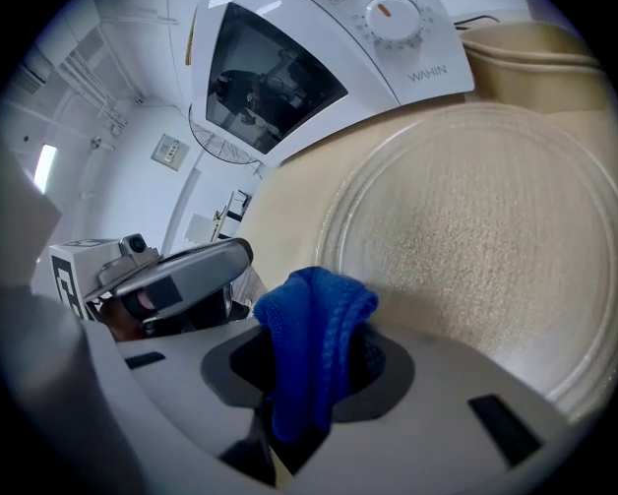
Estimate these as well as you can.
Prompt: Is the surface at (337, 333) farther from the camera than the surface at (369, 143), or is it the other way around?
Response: The surface at (369, 143)

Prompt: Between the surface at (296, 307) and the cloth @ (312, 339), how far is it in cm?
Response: Approx. 2.1 centimetres

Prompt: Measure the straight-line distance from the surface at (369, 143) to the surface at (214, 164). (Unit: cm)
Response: Approx. 291.8 centimetres

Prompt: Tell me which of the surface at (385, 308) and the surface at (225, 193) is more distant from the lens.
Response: The surface at (225, 193)

